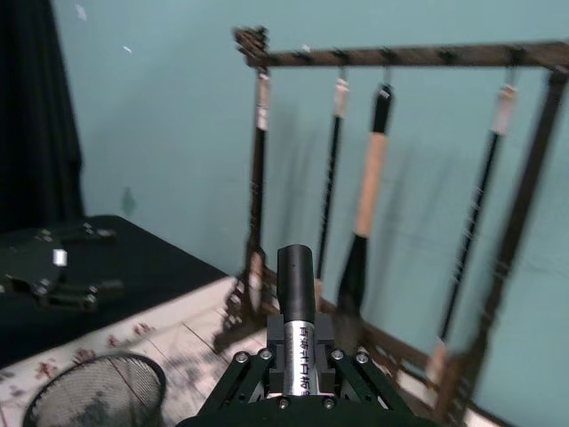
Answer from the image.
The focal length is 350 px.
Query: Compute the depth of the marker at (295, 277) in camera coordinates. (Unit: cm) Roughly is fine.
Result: 17 cm
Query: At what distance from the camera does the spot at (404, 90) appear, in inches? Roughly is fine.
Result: 15 in
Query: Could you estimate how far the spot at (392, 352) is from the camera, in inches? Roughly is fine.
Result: 12 in
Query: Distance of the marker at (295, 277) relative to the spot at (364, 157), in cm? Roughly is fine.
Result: 29 cm
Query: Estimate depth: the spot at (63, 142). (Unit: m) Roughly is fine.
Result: 0.92 m
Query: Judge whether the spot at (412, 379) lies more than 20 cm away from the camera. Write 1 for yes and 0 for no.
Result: 1
